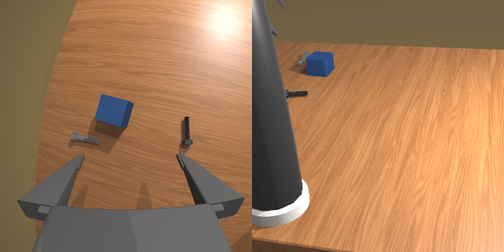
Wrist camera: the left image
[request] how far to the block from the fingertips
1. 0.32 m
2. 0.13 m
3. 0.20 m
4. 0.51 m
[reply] 2
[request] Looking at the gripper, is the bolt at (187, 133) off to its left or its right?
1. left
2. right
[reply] 2
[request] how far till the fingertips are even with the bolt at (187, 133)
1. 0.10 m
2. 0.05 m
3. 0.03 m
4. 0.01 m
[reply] 1
